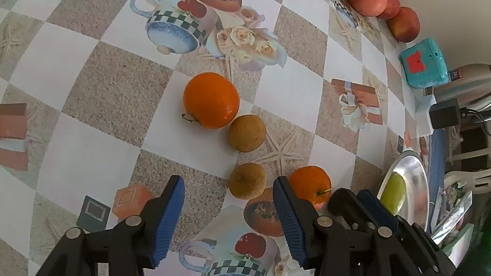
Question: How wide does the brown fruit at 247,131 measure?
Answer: The brown fruit at 247,131: about 2.4 centimetres.

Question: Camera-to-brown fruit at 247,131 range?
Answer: The brown fruit at 247,131 sits about 13.4 centimetres away.

